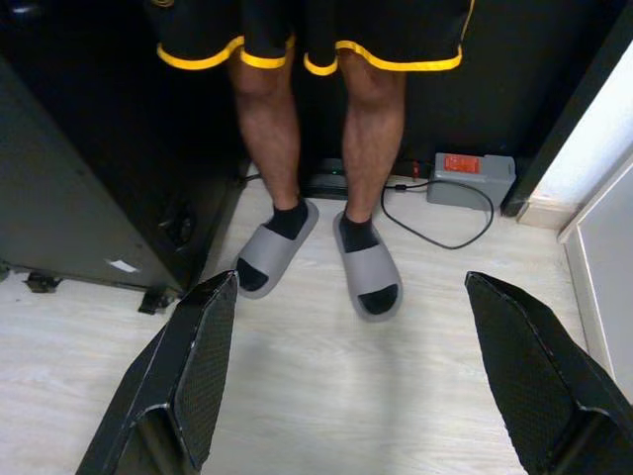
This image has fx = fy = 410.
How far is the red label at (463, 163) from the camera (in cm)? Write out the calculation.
Actual span ≈ 7.4 cm
Endpoints: (444, 161), (479, 165)
Span in pixels = √((479 - 444)² + (165 - 161)²) = 35 px
Depth = focal length · actual span / span in pixels = 410 · 7.4 / 35 = 86.7 cm
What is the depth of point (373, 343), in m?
0.787
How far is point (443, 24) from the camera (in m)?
0.403
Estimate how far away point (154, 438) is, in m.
0.067
